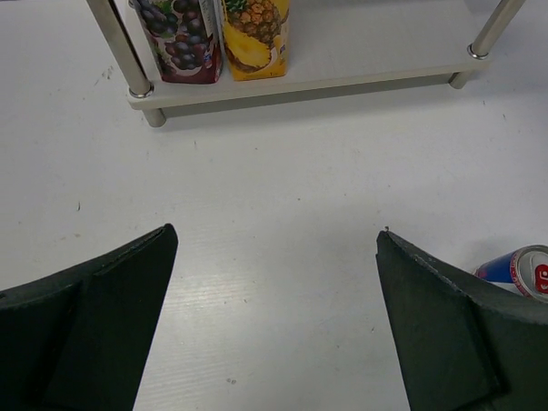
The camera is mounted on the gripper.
**Question:** Is the robot's tool lined up with the pineapple carton seen at (255, 21), allowing 2 cm of error?
Options: No | Yes
**Answer:** No

**Question:** Tell me the sideways offset of the grape carton seen at (177, 29) relative to the end effector.
Options: 11.1 cm to the right | 11.1 cm to the left
**Answer:** 11.1 cm to the left

**Question:** distance camera the pineapple carton seen at (255, 21)
Options: 55.1 cm | 36.6 cm | 16.1 cm | 24.3 cm
**Answer:** 36.6 cm

